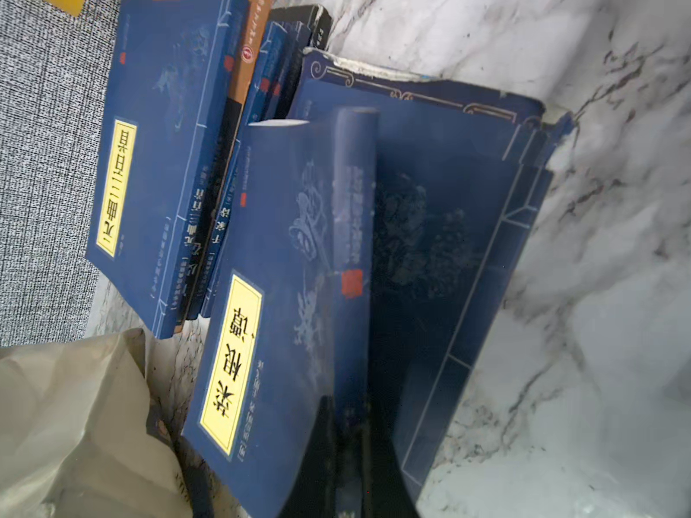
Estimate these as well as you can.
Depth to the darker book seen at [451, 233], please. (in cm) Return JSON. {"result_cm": 11.3}
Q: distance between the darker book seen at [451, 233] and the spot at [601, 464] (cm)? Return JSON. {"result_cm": 9.4}
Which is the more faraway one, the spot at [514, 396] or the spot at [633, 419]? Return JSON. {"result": "spot at [514, 396]"}
